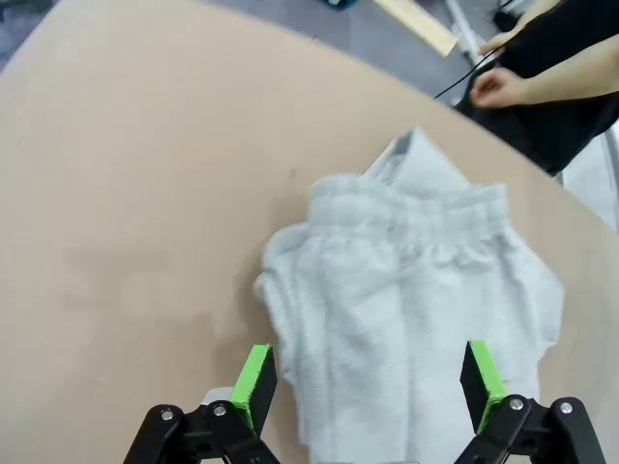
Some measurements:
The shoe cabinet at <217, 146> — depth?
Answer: Shoe cabinet not visible
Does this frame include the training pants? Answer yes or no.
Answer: Yes
